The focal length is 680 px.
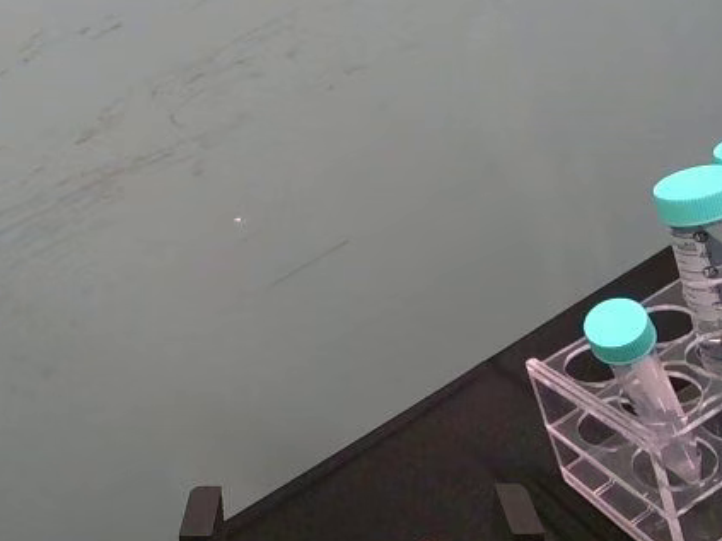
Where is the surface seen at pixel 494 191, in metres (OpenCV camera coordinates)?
(0.166, -0.099, 0.857)

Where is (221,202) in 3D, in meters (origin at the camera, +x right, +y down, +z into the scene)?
(-0.152, -0.074, 0.719)

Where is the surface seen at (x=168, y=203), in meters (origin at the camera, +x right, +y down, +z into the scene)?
(-0.204, -0.070, 0.697)

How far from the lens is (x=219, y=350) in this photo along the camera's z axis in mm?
758

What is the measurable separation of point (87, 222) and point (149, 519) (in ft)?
1.160

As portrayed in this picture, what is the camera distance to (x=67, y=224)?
2.170 ft

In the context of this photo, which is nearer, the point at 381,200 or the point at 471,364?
the point at 381,200

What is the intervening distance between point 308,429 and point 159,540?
0.215m

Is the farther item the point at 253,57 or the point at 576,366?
the point at 253,57

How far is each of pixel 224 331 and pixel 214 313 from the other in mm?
26

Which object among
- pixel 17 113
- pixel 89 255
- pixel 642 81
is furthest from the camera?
pixel 642 81

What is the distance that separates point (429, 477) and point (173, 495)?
44.9 cm

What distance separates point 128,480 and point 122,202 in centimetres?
31.6

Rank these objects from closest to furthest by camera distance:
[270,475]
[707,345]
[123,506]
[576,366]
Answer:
[707,345]
[576,366]
[123,506]
[270,475]

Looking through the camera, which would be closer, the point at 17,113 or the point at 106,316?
the point at 17,113

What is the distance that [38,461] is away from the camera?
70.2 centimetres

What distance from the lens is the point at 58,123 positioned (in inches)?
25.09

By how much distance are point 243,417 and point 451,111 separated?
43.7cm

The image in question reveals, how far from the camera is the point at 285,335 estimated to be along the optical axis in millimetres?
787

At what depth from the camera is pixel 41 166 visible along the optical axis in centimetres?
64.0

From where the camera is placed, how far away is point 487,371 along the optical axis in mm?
505

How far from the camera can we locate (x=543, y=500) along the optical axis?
1.309 ft

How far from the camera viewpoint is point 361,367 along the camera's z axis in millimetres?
840
